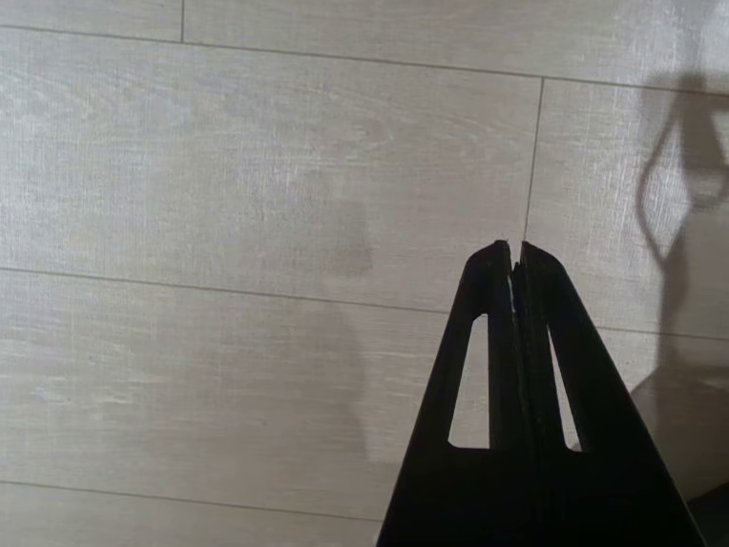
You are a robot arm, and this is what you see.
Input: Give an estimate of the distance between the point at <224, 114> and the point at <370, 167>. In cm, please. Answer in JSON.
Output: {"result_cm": 12.5}
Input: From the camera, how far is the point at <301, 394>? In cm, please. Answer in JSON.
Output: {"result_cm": 55.1}
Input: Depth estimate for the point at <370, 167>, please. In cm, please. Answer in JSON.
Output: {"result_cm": 51.1}
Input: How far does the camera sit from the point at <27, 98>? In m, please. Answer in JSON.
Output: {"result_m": 0.552}
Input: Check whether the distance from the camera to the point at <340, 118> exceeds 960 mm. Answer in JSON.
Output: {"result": false}
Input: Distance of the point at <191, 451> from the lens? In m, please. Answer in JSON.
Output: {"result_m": 0.577}
